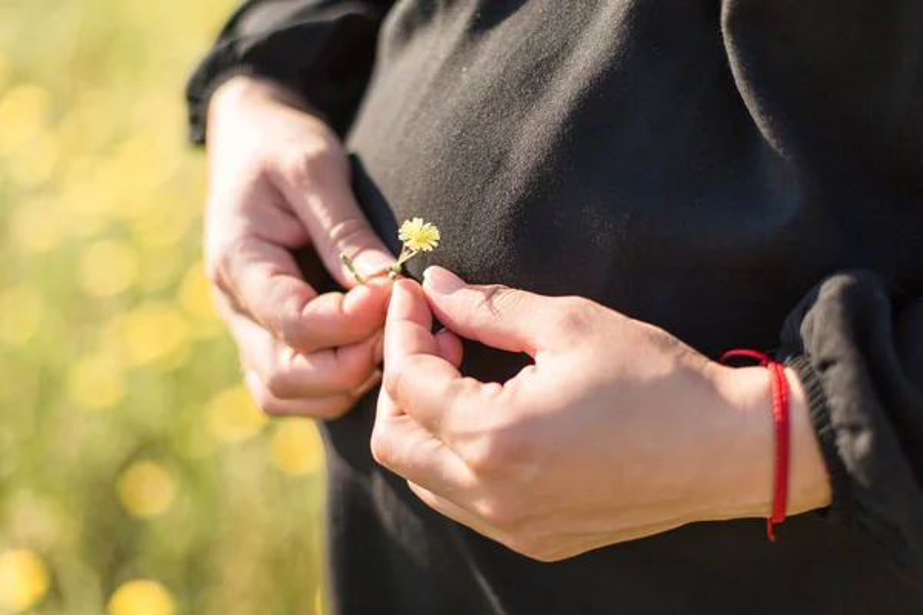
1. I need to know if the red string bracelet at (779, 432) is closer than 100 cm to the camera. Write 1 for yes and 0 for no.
1
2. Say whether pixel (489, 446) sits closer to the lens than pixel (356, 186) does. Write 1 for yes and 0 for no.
1
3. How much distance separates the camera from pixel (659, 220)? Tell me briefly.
About 62.4 cm from the camera.
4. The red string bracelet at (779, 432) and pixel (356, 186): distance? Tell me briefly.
~25.5 cm
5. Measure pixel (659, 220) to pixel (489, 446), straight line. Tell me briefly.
10.7 cm or so.
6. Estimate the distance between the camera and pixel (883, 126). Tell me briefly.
Around 61.0 cm.
